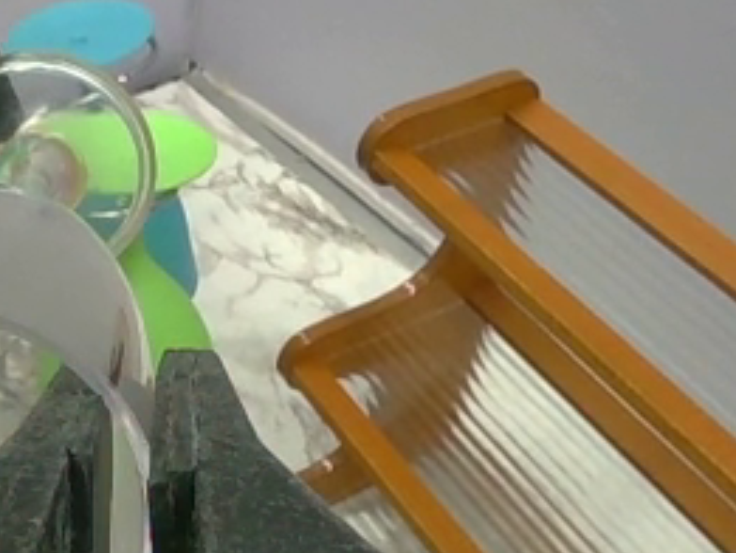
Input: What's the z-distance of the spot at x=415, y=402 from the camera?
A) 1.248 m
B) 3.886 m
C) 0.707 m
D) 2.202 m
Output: C)
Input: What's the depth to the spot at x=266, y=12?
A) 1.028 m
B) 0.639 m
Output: A)
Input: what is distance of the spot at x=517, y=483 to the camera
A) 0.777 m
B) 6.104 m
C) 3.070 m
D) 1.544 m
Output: A)
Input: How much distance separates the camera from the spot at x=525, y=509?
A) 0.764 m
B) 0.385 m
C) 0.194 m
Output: A)
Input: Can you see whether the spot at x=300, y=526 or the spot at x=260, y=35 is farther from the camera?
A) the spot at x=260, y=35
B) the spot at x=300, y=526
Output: A)
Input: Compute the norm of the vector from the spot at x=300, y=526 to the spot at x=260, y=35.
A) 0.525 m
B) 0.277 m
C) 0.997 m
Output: C)
